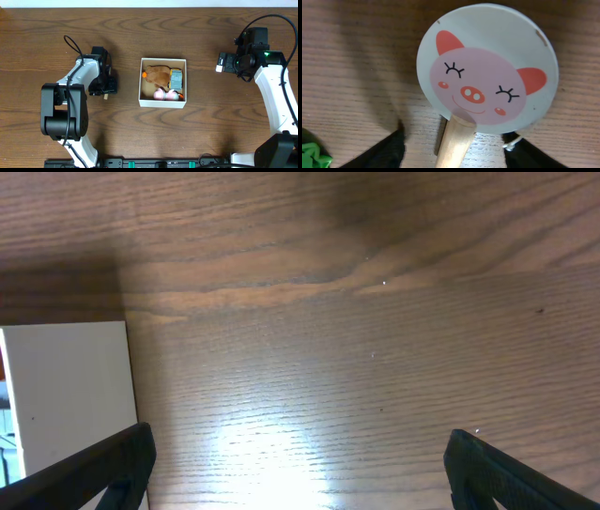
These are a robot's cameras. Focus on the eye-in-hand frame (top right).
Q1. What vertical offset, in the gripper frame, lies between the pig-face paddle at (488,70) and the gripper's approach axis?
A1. up by 54 millimeters

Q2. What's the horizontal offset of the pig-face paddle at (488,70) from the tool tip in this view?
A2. right by 13 millimeters

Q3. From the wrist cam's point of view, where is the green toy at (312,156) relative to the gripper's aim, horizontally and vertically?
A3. left by 89 millimeters, then down by 12 millimeters

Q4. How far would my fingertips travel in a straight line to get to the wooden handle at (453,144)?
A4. 25 millimeters

